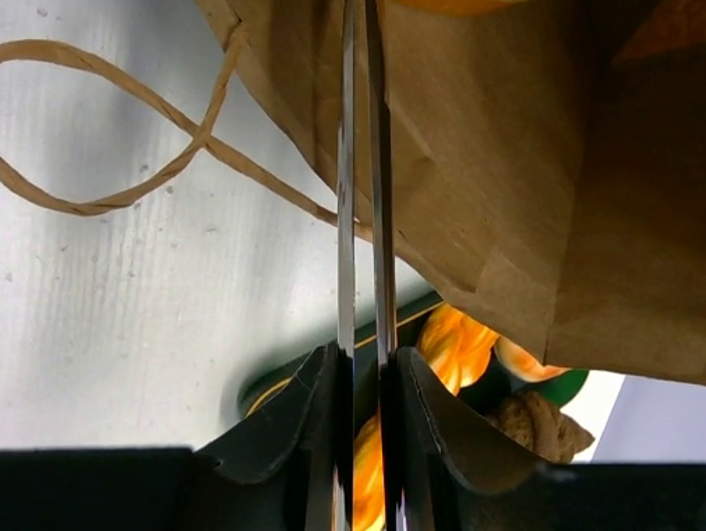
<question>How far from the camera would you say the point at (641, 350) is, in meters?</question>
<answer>Approx. 0.170 m</answer>
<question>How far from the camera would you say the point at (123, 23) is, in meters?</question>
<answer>Approx. 0.220 m</answer>
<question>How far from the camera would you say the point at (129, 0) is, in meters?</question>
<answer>Approx. 0.218 m</answer>
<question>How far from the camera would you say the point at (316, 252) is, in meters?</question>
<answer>Approx. 0.313 m</answer>
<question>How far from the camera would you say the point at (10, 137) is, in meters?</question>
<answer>Approx. 0.215 m</answer>
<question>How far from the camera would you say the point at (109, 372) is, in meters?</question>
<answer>Approx. 0.275 m</answer>
